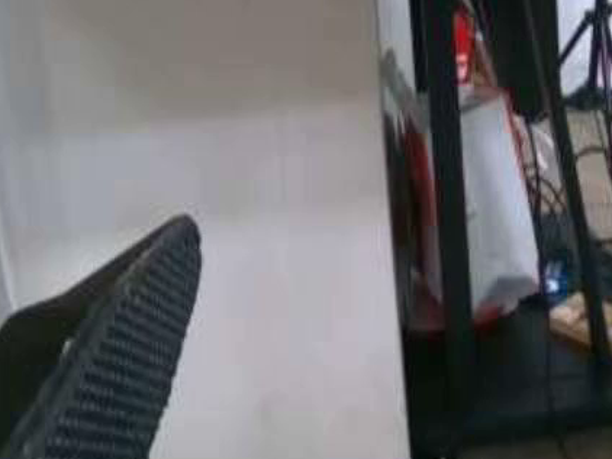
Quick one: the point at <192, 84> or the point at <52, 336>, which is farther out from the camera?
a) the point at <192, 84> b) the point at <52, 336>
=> a) the point at <192, 84>
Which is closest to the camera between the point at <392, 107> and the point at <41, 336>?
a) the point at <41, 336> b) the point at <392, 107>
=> a) the point at <41, 336>
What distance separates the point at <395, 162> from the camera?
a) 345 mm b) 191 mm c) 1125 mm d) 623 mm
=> c) 1125 mm
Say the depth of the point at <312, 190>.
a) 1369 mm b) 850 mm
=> b) 850 mm
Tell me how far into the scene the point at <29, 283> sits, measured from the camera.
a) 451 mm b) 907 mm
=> b) 907 mm
